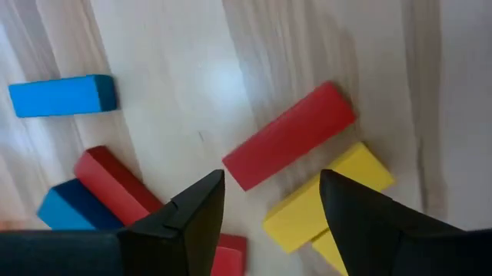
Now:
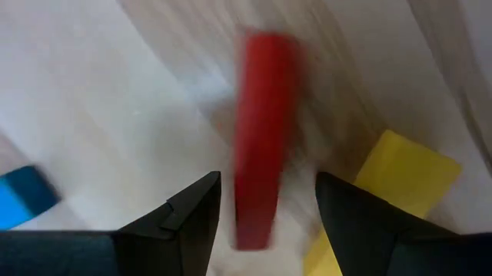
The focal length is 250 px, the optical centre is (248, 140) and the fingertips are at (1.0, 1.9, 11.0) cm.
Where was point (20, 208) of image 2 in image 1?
[96, 102]
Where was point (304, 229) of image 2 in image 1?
[280, 192]
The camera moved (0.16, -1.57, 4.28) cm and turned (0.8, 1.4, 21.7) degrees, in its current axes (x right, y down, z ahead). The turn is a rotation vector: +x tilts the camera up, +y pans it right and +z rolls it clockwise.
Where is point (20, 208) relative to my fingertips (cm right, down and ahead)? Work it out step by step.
Match in image 1: (96, 102)
Lens distortion: small
With the camera's turn undone = (96, 102) rotated by (-0.8, -1.4, -21.7) degrees = (85, 166)
Shift in x = 85 - 20 = 65 px
Pixels from centre = 85 - 248 = -163 px
Depth = (focal length * move right - pixels from centre * move ahead) / shift = (250 * 0.16 - (-163) * 4.28) / 65 = (40 - (-697.64)) / 65 = 737.64 / 65 = 11.3 cm
Right of the camera ≈ -10.5 cm
Down from the camera ≈ 3.2 cm
Offset = (right, down, depth) - fingertips = (-10.5, 3.2, 11.3) - (1.0, 1.9, 11.0) = (-11.5, 1.3, 0.3) cm
Between the fingers? no
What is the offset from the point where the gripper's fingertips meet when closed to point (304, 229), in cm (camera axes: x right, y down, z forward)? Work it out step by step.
Match in image 1: (280, 192)
Lens distortion: small
With the camera's turn undone = (280, 192) rotated by (-0.8, -1.4, -21.7) degrees = (292, 181)
Shift in y = 181 - 229 = -48 px
Pixels from centre = 181 - 140 = 41 px
Depth = (focal length * move down - pixels from centre * move ahead) / shift = (250 * (-1.57) - 41 * 4.28) / (-48) = (-392.5 - 175.48) / (-48) = -567.98 / (-48) = 11.8 cm
Right of the camera = (x - centre x) * depth / focal length = (304 - 248) * 11.8 / 250 = 2.6 cm
Down from the camera = (y - centre y) * depth / focal length = (229 - 140) * 11.8 / 250 = 4.2 cm
Offset = (right, down, depth) - fingertips = (2.6, 4.2, 11.8) - (1.0, 1.9, 11.0) = (1.6, 2.3, 0.8) cm
Between the fingers? no
